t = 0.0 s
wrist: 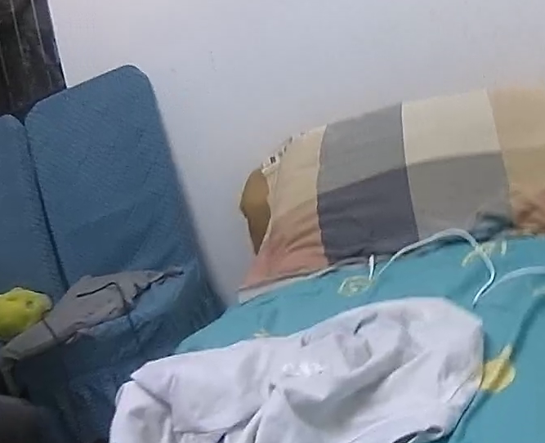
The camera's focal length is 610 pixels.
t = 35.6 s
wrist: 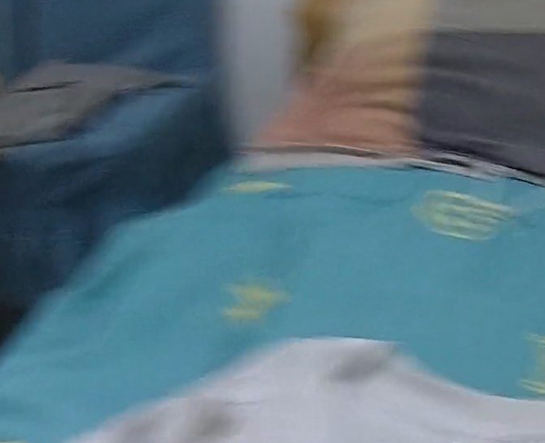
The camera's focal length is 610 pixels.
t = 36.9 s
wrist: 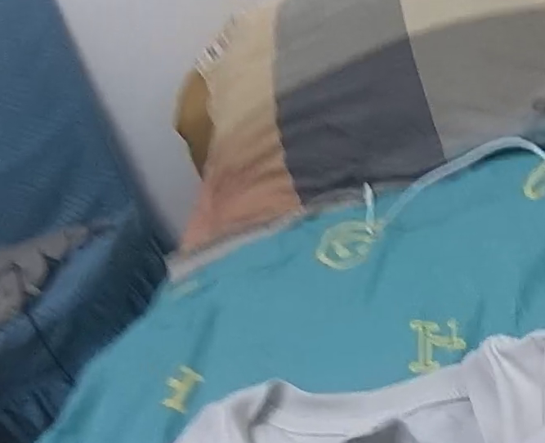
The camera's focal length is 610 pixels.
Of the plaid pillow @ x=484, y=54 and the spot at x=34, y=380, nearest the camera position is the plaid pillow @ x=484, y=54.
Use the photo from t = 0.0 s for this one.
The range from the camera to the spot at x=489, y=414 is 0.47 m.
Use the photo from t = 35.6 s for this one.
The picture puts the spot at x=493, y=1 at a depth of 0.63 m.
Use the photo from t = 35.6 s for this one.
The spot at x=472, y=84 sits 0.60 m from the camera.
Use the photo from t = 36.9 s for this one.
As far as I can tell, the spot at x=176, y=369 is 0.46 m from the camera.
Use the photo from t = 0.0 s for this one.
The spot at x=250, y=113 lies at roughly 1.42 m from the camera.
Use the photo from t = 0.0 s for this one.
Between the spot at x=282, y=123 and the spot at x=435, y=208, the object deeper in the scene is the spot at x=282, y=123.
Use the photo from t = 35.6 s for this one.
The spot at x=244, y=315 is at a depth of 0.37 m.
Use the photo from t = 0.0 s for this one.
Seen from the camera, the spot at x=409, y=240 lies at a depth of 1.00 m.
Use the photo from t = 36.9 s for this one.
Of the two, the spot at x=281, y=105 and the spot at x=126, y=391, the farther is the spot at x=281, y=105.
